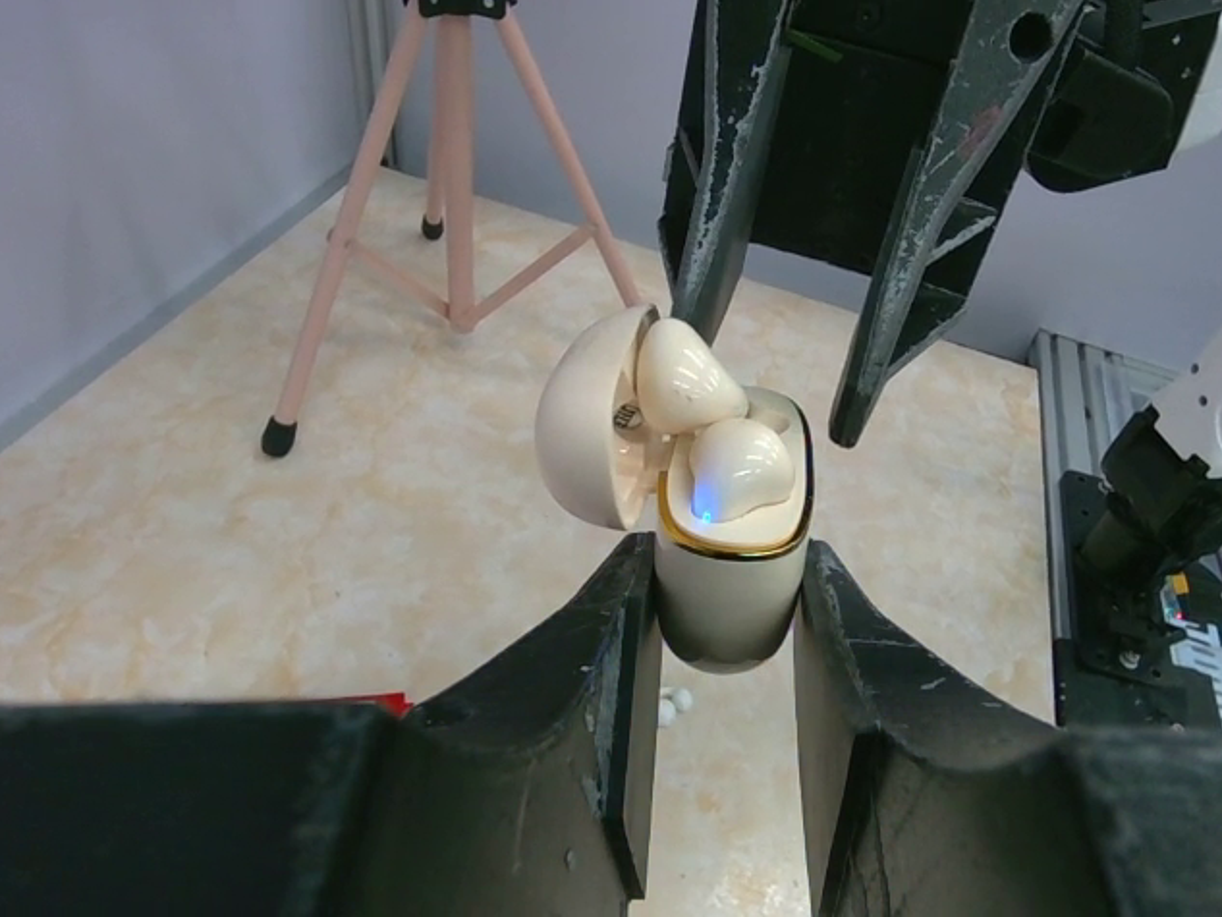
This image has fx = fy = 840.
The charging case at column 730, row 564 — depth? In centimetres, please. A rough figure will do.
Approx. 11 cm.

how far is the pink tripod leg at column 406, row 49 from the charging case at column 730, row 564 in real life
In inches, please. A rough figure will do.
Approx. 19 in.

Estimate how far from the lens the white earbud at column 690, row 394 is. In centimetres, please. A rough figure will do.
Approx. 12 cm.

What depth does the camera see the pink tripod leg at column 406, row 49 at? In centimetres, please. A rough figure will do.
Approx. 48 cm.

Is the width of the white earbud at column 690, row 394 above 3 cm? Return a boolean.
False

